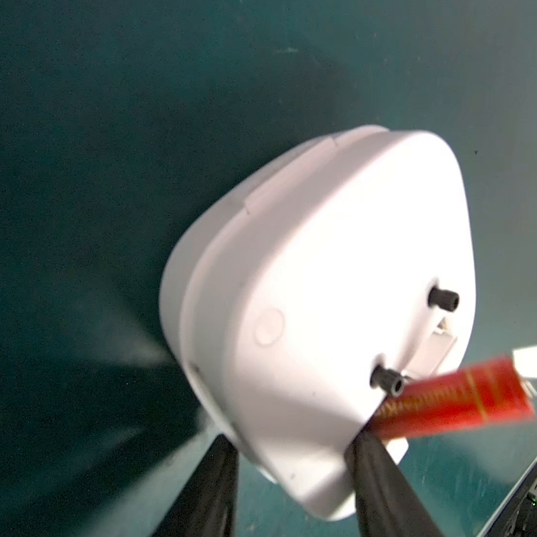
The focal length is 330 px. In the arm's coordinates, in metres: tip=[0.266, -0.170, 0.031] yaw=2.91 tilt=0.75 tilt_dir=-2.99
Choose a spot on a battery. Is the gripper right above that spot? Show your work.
Battery: at (457, 402)
Going straight down, the gripper lands at: (298, 453)
Offset right in the image ≈ 0.031 m
Offset up in the image ≈ 0.018 m
Image right, in the arm's axes = (cos(yaw), sin(yaw)) = (cos(2.91), sin(2.91)) = (-0.973, 0.230)
Image up, in the arm's axes = (-sin(yaw), cos(yaw)) = (-0.230, -0.973)
Move = offset right · image right + offset up · image up = 0.031 · (-0.973, 0.230) + 0.018 · (-0.230, -0.973) = (-0.034, -0.010) m
Target = tip + move = (0.266, -0.170) + (-0.034, -0.010) = (0.232, -0.180) m
Distance to move = √((-0.034)² + (-0.010)²) = 0.035 m
Lined up (within 0.02 m)? 0.035 ≥ 0.02, so no
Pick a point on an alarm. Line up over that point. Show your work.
Alarm: at (315, 289)
Going straight down, the gripper lands at: (298, 453)
Offset right in the image ≈ -0.005 m, ignoring height (the point only appears right of the landing spot because of the viewpoint)
Offset up in the image ≈ 0.050 m
Image right, in the arm's axes = (cos(yaw), sin(yaw)) = (cos(2.91), sin(2.91)) = (-0.973, 0.230)
Image up, in the arm's axes = (-sin(yaw), cos(yaw)) = (-0.230, -0.973)
Move = offset right · image right + offset up · image up = -0.005 · (-0.973, 0.230) + 0.050 · (-0.230, -0.973) = (-0.007, -0.050) m
Target = tip + move = (0.266, -0.170) + (-0.007, -0.050) = (0.259, -0.220) m
Distance to move = √((-0.007)² + (-0.050)²) = 0.050 m
Lined up before the move (within 0.02 m)? 0.050 ≥ 0.02, so no
